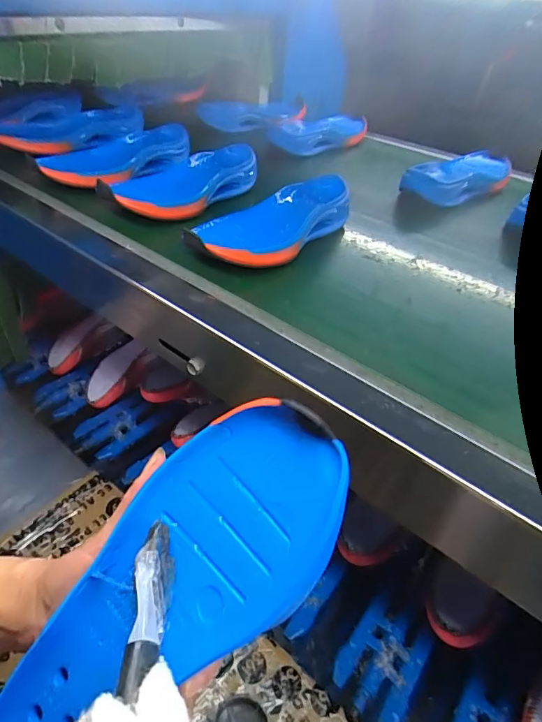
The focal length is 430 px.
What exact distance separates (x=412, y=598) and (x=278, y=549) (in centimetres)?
50.8

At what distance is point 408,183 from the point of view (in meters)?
0.604

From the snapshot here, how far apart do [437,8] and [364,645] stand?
141.5 cm

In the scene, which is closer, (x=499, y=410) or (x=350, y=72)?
(x=499, y=410)

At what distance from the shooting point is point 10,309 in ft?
2.832

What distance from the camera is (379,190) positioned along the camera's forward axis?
665 mm

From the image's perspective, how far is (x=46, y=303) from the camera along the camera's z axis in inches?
41.29

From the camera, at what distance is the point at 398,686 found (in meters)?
0.536

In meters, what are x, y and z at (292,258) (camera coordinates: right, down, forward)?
(0.023, -0.110, 0.465)

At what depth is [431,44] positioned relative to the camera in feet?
4.091

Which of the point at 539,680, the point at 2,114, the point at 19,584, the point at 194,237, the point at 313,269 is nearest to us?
the point at 19,584

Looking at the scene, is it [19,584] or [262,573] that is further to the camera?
[19,584]

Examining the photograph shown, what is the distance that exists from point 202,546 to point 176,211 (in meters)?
0.400

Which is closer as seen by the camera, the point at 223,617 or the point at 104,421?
the point at 223,617

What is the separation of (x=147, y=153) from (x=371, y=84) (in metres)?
0.972

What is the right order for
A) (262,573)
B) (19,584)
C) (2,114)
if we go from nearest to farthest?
1. (262,573)
2. (19,584)
3. (2,114)

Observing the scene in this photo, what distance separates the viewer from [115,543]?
0.235 metres

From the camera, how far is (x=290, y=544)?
0.668 feet

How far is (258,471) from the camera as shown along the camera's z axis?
0.219 metres

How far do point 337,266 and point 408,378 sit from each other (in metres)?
0.176

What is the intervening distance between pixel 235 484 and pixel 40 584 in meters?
0.139

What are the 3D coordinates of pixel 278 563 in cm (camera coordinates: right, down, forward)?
(0.3, 9.5, 20.4)

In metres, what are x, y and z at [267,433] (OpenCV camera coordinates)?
(-0.002, 0.036, 0.217)
